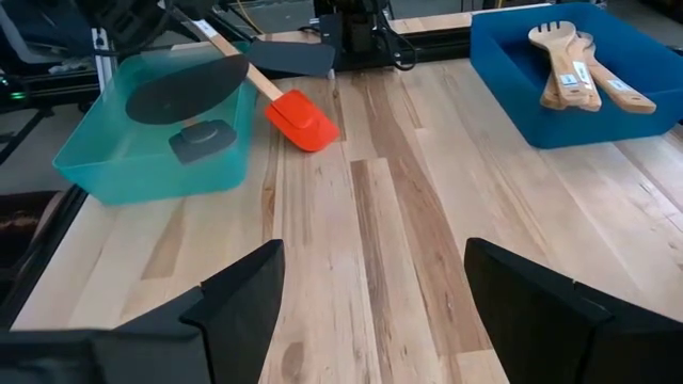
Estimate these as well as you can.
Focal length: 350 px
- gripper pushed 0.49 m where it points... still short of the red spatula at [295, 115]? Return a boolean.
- False
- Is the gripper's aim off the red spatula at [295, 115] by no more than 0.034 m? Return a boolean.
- False
